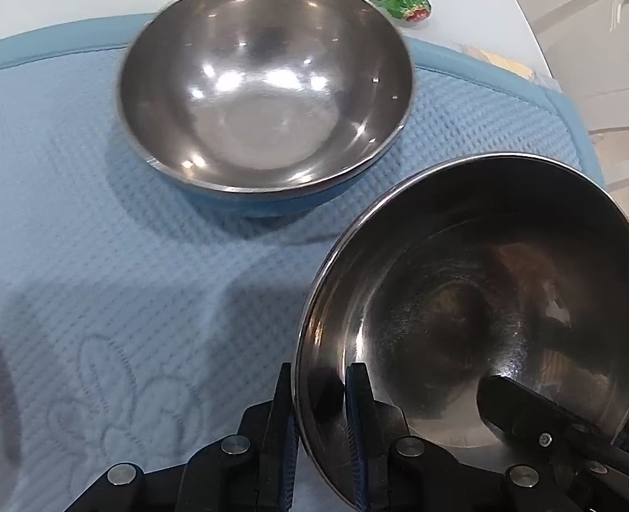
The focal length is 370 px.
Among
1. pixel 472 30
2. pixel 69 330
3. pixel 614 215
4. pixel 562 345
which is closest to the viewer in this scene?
pixel 614 215

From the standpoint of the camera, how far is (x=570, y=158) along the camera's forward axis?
19.6cm

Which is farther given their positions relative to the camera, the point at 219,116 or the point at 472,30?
the point at 472,30

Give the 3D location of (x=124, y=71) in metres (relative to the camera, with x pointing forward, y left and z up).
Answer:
(0.111, 0.069, 0.068)

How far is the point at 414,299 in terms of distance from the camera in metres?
0.129

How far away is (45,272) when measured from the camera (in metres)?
0.142

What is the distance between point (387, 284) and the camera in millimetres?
126

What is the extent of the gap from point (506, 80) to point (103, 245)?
10.04 inches

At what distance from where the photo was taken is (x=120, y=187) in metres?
0.155

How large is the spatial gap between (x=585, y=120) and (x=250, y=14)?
43.7 centimetres

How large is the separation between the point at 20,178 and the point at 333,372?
183 millimetres

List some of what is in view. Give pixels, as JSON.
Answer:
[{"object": "blue bowl", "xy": [266, 88]}]

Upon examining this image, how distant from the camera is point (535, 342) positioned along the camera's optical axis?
0.411ft

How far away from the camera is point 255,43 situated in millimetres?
145

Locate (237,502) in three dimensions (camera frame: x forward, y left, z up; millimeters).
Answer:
(62, 16, -49)

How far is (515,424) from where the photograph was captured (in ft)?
0.360

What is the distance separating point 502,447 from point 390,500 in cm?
8.3

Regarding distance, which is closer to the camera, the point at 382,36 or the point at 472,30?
the point at 382,36
